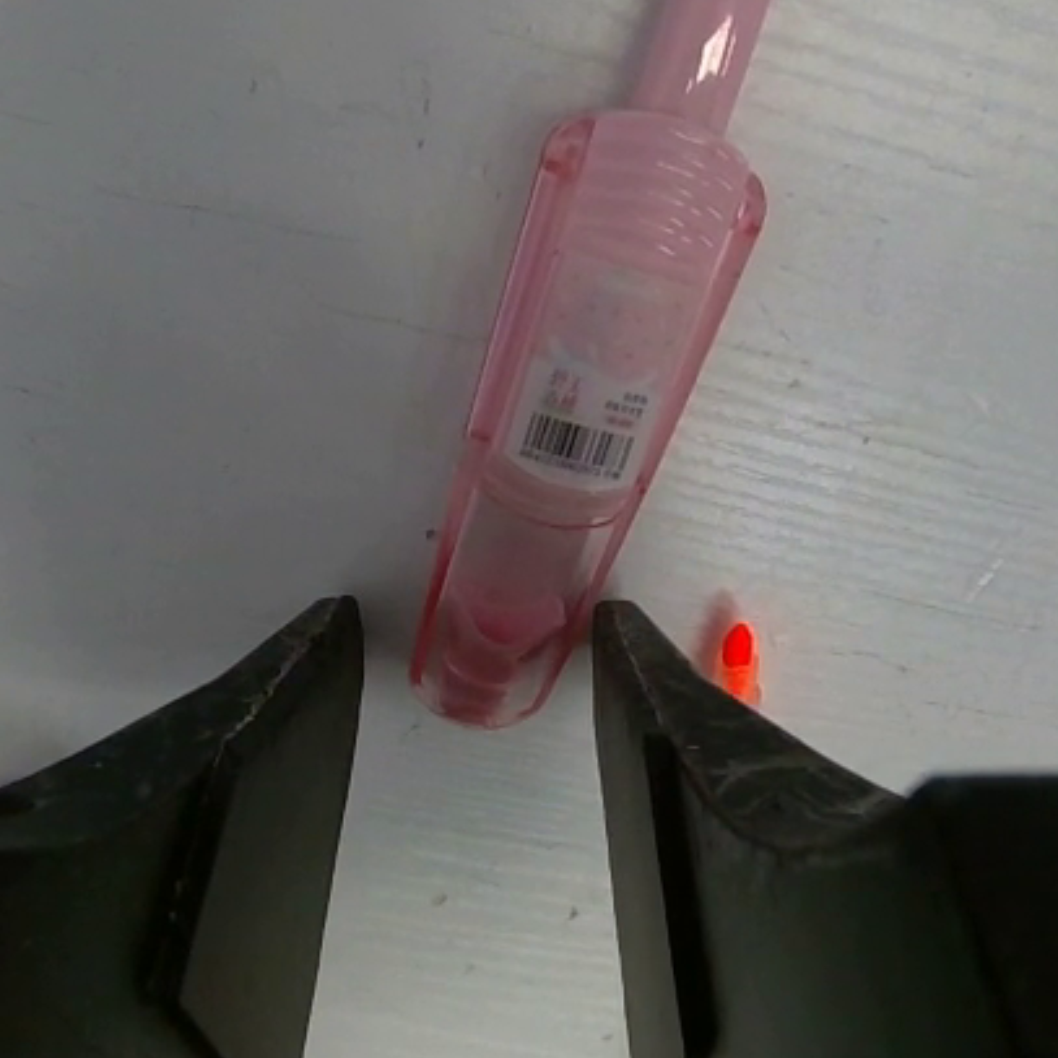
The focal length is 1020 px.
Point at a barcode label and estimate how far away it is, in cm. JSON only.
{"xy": [557, 443], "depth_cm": 12.5}
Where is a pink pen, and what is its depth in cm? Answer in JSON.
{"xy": [648, 209], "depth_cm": 11.5}
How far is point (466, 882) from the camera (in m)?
0.172
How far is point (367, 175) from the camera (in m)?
0.124
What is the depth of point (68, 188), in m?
0.124
